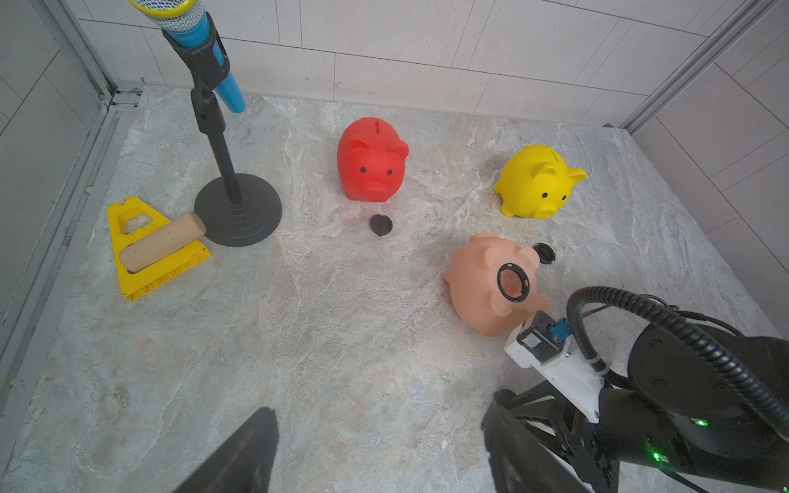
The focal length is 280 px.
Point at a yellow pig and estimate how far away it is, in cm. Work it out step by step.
Location: (535, 183)
Endpoints: (507, 162), (561, 206)
Size in the image = sqrt((561 - 507)**2 + (206 - 162)**2) = 70 px
True size ~ 10.9 cm
Depth = focal length * true size / size in the image = 280 * 10.9 / 70 = 43.6 cm
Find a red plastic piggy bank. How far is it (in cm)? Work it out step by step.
Location: (371, 149)
Endpoints: (337, 156), (404, 162)
Size in the image = sqrt((404 - 337)**2 + (162 - 156)**2) = 67 px
True size ~ 9.5 cm
Depth = focal length * true size / size in the image = 280 * 9.5 / 67 = 39.7 cm
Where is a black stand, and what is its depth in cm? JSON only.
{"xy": [236, 204], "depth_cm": 37.1}
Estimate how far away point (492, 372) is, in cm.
35.4
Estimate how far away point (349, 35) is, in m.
0.484
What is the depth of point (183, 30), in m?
0.200
